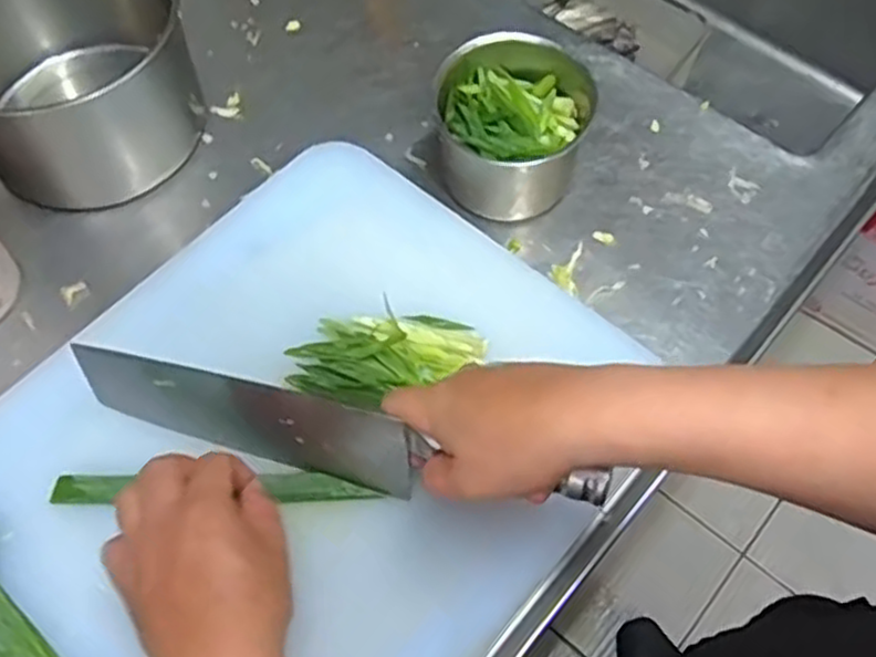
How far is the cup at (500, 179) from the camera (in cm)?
62.3
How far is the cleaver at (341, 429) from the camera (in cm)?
47.6
